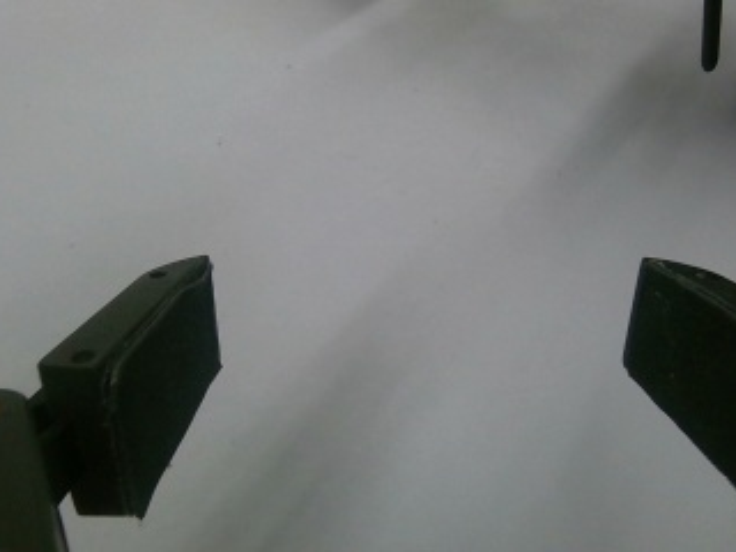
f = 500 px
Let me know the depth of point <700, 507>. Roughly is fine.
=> 6 in
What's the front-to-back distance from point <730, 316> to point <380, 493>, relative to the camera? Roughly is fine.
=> 3 in
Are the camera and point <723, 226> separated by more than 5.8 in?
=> yes
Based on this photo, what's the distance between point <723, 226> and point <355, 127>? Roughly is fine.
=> 7 in
